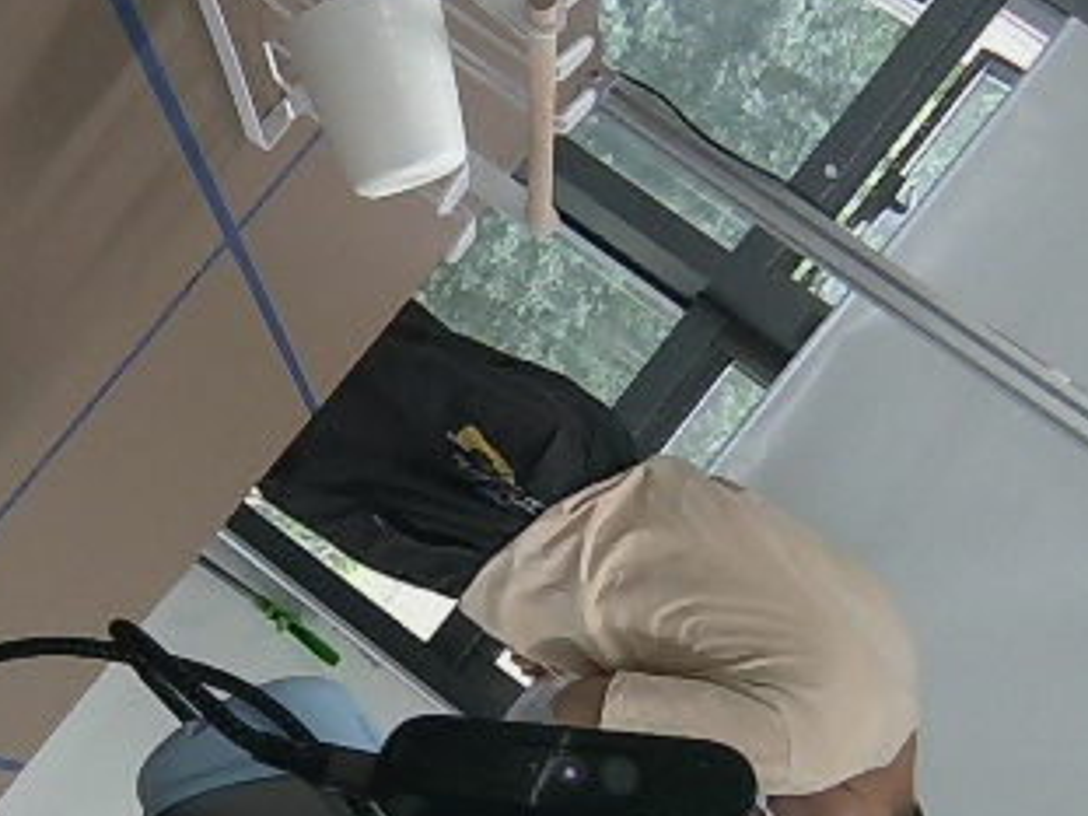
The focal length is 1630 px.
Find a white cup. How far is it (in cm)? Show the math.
Location: (369, 47)
Opposite edges: (315, 111), (454, 65)
Size in the image = √((454 - 315)² + (111 - 65)²) = 146 px
Actual size ≈ 6.8 cm
Distance from the camera = focal length · actual size / size in the image = 1630 · 6.8 / 146 = 75.9 cm
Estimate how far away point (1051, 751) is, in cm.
260.6
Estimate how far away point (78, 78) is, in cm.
76.9
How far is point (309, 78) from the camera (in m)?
0.74
